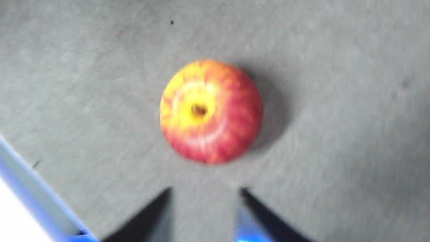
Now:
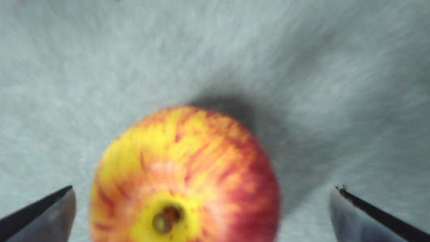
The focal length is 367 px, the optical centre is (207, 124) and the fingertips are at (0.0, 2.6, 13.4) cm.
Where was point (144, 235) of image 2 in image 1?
[187, 117]
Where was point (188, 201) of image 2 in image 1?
[207, 95]
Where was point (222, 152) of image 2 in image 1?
[222, 69]
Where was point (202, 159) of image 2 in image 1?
[212, 72]
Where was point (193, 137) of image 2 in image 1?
[208, 65]
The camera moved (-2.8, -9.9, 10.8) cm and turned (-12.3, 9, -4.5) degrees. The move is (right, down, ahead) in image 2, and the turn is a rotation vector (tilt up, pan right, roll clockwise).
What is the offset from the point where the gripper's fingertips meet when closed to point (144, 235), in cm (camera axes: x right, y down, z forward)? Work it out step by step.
Match in image 1: (187, 117)
Lens distortion: small
Corrected for the turn = (187, 117) rotated by (12.3, -9, 4.5) degrees = (130, 31)
Disparity in y = 31 − 235 = -204 px
Pixels from centre = 31 − 124 = -93 px
Depth = (focal length × move down − pixels from centre × move ahead) / disparity = (367 × (-9.9) − (-93) × 10.8) / (-204) = (-3633.3 − (-1004.4)) / (-204) = -2628.9 / (-204) = 12.9 cm
Right of the camera = (x − centre x) × depth / focal length = (144 − 207) × 12.9 / 367 = -2.2 cm
Down from the camera = (y − centre y) × depth / focal length = (235 − 124) × 12.9 / 367 = 3.9 cm
Offset = (right, down, depth) − fingertips = (-2.2, 3.9, 12.9) − (0.0, 2.6, 13.4) = (-2.2, 1.3, -0.5) cm
Is that point where the fingertips would close? maybe
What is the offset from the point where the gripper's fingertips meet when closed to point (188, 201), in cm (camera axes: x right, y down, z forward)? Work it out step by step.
Match in image 1: (207, 95)
Lens distortion: small
Corrected for the turn = (207, 95) rotated by (12.3, -9, 4.5) degrees = (153, 10)
Disparity in y = 10 − 201 = -191 px
Pixels from centre = 10 − 124 = -114 px
Depth = (focal length × move down − pixels from centre × move ahead) / disparity = (367 × (-9.9) − (-114) × 10.8) / (-191) = (-3633.3 − (-1231.2)) / (-191) = -2402.1 / (-191) = 12.6 cm
Right of the camera = (x − centre x) × depth / focal length = (188 − 207) × 12.6 / 367 = -0.7 cm
Down from the camera = (y − centre y) × depth / focal length = (201 − 124) × 12.6 / 367 = 2.6 cm
Offset = (right, down, depth) − fingertips = (-0.7, 2.6, 12.6) − (0.0, 2.6, 13.4) = (-0.7, 0.0, -0.8) cm
Is that point where the fingertips would close? yes
